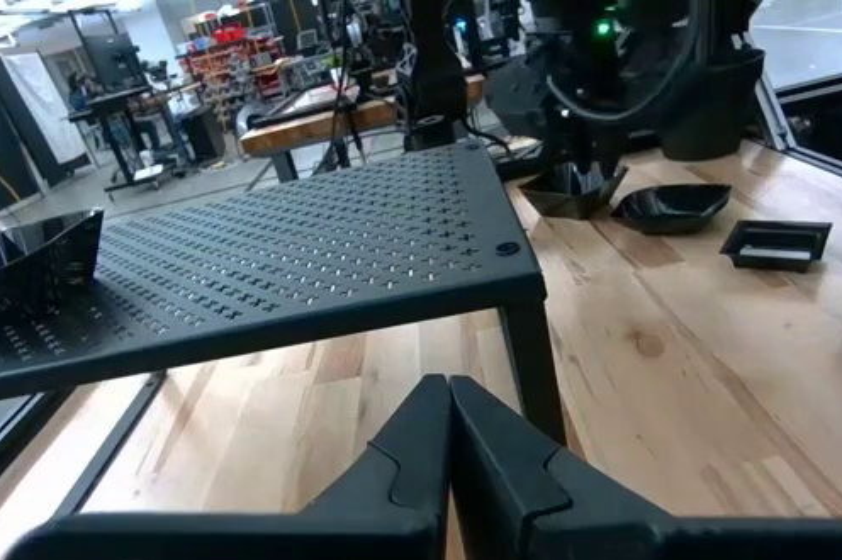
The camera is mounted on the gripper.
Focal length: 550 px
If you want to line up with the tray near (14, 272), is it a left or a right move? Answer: left
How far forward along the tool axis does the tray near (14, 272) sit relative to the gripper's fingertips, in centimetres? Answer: 14.9
